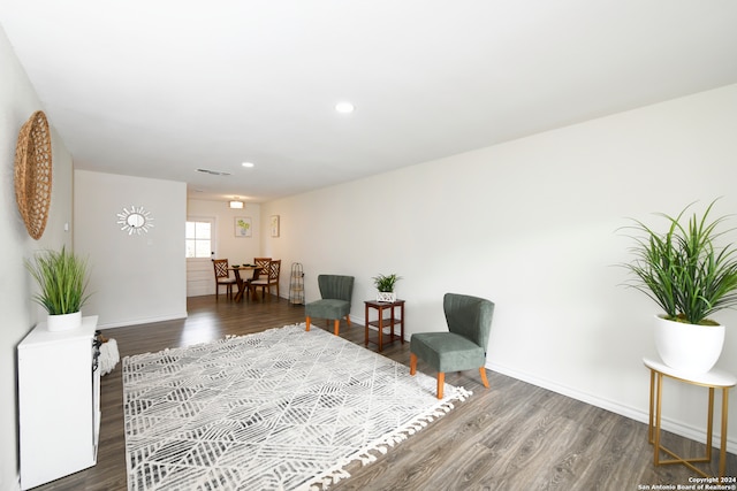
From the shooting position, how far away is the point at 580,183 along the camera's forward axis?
8.72 feet

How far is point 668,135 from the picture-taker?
7.36ft

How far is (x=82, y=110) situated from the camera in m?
2.46

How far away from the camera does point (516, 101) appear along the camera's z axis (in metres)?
2.24

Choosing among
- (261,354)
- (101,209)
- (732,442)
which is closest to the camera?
(732,442)

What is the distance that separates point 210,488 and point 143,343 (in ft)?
10.4

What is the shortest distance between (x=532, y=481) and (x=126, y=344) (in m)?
4.74

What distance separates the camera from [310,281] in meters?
6.33

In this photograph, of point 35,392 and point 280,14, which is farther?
point 35,392

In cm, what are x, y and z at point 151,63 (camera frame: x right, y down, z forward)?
(-130, -109, 179)

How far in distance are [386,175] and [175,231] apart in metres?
3.85

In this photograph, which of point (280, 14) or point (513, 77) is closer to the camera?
point (280, 14)

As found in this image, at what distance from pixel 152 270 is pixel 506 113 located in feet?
18.9

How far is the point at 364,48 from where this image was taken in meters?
1.63

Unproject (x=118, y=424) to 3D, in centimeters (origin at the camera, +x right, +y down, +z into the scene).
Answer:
(-189, 136, 225)

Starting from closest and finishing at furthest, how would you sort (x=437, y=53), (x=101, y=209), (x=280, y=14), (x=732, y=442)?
(x=280, y=14) → (x=437, y=53) → (x=732, y=442) → (x=101, y=209)

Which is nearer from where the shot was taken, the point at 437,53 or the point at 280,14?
the point at 280,14

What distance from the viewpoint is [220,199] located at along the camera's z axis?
7.51 metres

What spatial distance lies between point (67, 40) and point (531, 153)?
3517 millimetres

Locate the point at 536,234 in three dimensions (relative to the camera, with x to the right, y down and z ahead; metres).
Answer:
(1.65, -0.11, 2.94)

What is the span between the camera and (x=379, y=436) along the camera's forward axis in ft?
7.06

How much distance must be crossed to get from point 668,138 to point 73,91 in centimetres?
438

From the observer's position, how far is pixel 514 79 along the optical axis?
6.35 feet
